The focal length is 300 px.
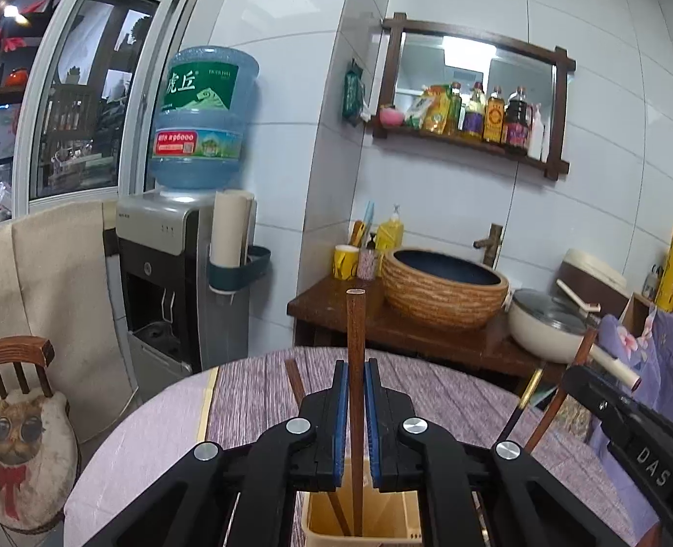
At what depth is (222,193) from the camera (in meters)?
0.60

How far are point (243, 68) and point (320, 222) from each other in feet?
1.67

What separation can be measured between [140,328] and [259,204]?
0.55m

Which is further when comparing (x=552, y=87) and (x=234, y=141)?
(x=552, y=87)

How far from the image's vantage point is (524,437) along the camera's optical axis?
378 millimetres

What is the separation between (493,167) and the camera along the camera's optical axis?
0.93 metres

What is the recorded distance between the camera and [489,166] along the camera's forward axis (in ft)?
3.08

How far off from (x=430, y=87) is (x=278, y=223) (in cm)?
72.4

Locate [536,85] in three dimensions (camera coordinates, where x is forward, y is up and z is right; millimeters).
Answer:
(777, 741, 737)

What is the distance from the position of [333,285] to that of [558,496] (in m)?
0.94

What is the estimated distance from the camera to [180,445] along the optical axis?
30.6 cm

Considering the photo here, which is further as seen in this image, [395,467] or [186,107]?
[186,107]

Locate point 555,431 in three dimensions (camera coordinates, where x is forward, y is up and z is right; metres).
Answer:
(0.384, -0.288, 0.402)

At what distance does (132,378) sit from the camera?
2.729ft

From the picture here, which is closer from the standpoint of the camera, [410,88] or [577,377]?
[577,377]

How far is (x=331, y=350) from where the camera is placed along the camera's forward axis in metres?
0.60

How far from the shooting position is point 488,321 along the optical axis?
0.76 m
